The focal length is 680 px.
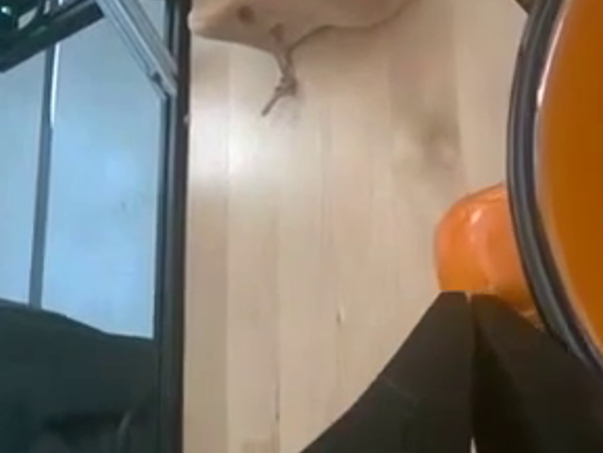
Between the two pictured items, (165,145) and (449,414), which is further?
(165,145)

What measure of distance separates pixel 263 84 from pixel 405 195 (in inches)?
6.08

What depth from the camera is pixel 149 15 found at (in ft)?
1.937

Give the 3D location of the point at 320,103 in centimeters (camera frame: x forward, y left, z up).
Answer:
(45.0, -1.4, 8.1)

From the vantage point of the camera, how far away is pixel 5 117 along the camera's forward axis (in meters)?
2.794

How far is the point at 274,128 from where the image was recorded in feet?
1.560

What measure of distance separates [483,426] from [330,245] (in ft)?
1.103

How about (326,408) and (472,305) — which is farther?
(326,408)

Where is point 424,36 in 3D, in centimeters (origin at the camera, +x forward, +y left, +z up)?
(40.3, -7.5, 11.4)

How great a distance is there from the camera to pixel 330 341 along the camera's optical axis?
41.1 centimetres

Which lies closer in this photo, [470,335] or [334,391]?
[470,335]

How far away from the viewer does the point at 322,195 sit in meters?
0.435

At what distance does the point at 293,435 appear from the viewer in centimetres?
41.7

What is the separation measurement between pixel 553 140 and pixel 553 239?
0.60 inches

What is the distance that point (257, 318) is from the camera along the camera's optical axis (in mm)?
455

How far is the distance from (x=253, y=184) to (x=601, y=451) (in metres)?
0.429

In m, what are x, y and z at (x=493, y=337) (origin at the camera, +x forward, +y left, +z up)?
(0.085, -0.025, -0.014)

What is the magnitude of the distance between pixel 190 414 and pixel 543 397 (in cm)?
44.0

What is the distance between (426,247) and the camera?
1.232 feet

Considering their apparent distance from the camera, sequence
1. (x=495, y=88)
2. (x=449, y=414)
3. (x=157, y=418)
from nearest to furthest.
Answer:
1. (x=449, y=414)
2. (x=495, y=88)
3. (x=157, y=418)

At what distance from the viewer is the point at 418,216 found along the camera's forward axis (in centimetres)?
38.3

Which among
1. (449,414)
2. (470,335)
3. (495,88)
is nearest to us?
(449,414)

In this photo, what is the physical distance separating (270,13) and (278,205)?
0.122 meters
